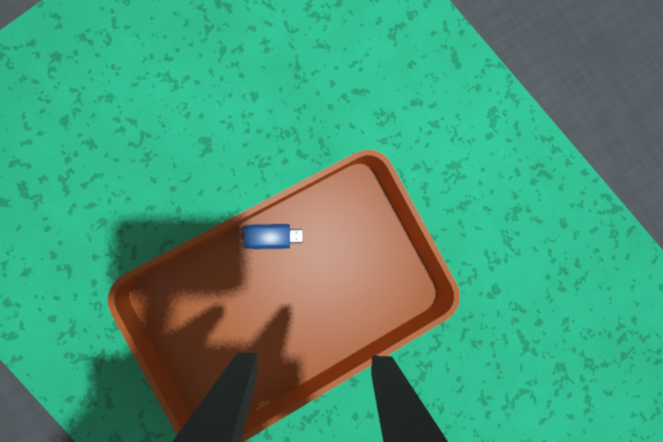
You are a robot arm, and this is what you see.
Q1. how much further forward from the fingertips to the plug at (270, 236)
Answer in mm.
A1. 135 mm

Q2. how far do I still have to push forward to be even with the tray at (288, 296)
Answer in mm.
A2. 131 mm

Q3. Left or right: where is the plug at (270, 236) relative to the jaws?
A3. left

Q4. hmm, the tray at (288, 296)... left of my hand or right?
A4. left

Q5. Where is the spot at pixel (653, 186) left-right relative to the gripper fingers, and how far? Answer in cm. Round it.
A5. right 22 cm

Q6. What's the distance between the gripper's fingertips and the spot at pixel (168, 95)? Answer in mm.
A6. 196 mm

